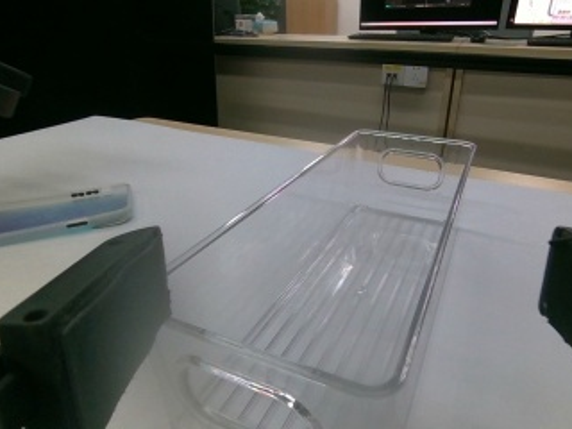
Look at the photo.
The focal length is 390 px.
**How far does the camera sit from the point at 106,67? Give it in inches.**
Approximately 46.9 in.

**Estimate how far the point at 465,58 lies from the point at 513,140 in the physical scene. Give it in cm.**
Approximately 53.1 cm.

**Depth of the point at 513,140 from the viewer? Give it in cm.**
Approximately 136.4 cm.

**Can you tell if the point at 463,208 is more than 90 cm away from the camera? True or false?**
False.

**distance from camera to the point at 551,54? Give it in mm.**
Approximately 913 mm.

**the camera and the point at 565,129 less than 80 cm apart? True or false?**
False.

